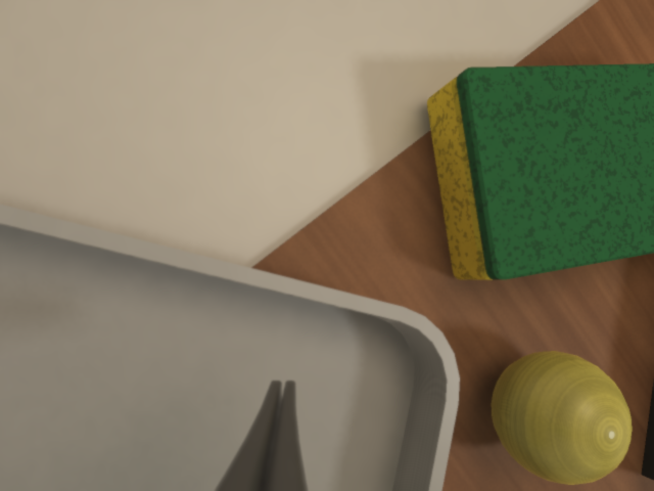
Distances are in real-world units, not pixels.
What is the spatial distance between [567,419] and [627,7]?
189mm

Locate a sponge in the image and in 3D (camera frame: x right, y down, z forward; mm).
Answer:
(545,167), at (75, -27, 156)

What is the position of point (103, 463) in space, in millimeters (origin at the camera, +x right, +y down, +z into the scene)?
(-66, 64, 134)

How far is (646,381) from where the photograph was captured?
0.644 ft

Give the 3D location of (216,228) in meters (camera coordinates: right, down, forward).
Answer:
(-0.037, -0.006, 0.153)

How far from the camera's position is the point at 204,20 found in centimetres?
15.7

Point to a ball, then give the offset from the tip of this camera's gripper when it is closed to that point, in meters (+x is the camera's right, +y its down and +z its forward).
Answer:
(561,417), offset (0.081, 0.020, 0.038)

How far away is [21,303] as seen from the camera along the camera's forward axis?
0.429 feet

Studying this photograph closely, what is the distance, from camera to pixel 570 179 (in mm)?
159

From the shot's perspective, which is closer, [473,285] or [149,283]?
[149,283]

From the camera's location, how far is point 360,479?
0.508ft

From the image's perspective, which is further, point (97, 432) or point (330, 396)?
point (330, 396)

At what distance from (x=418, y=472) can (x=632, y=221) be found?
0.117 metres

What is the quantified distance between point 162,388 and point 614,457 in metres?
0.139

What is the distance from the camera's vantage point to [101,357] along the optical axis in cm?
13.6

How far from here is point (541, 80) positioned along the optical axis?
158 millimetres

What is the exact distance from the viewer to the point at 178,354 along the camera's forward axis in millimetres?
142

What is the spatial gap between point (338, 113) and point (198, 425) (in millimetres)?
117

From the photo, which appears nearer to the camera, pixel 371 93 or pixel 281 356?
pixel 281 356
